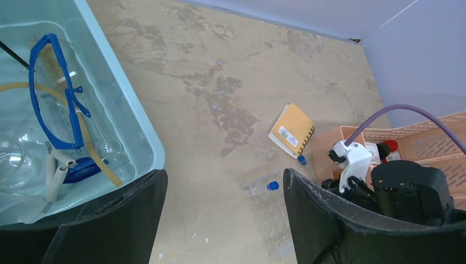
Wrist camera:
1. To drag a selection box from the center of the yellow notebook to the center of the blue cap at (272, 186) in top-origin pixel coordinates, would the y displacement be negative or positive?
positive
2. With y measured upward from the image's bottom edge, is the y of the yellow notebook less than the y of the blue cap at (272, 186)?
no
